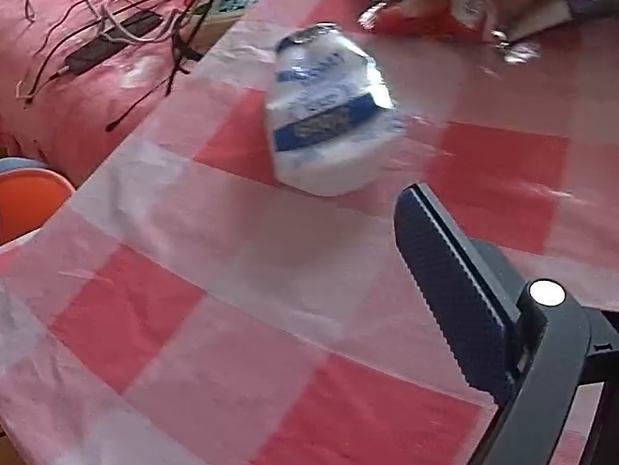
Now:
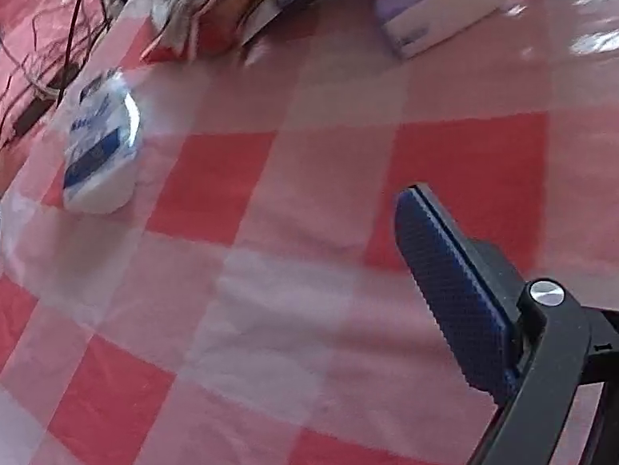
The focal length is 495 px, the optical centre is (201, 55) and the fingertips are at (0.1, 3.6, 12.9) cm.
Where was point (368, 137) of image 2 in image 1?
out of view
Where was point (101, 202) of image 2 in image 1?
[336, 179]
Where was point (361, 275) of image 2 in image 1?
out of view
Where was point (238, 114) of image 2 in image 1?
[513, 111]
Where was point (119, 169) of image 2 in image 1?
[383, 142]
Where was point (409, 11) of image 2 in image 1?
out of view
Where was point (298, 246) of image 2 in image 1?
[618, 258]
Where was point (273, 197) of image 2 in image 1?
[580, 204]
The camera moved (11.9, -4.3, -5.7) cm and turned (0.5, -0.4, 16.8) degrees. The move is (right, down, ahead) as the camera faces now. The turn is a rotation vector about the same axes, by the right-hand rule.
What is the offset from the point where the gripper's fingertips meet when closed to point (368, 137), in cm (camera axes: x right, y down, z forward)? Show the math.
Match in image 1: out of view, so can't triangulate
Estimated depth ≈ 17.7 cm
Right of the camera ≈ 6.3 cm
Down from the camera ≈ 3.1 cm
Offset = (right, down, depth) - fingertips = (6.3, 3.1, 17.7) - (0.1, 3.6, 12.9) = (6.2, -0.5, 4.8) cm
If I closed now, would that point be between the fingertips? no
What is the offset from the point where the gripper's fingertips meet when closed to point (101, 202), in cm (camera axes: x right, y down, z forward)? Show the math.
Match in image 1: (336, 179)
Lens distortion: small
Without the rotation = (336, 179) rotated by (-0.5, 0.4, -16.8) degrees = (371, 139)
Disparity in x = 371 - 101 = 270 px
Pixels from centre = 371 - 201 = 170 px
Depth = (focal length × move right - pixels from centre × move ahead) / disparity = (495 × 11.9 - 170 × (-5.7)) / 270 = (5890.5 - (-969)) / 270 = 6859.5 / 270 = 25.4 cm
Right of the camera ≈ -5.4 cm
Down from the camera ≈ 7.9 cm
Offset = (right, down, depth) - fingertips = (-5.4, 7.9, 25.4) - (0.1, 3.6, 12.9) = (-5.5, 4.3, 12.5) cm
If I closed now, would that point be between the fingertips? no
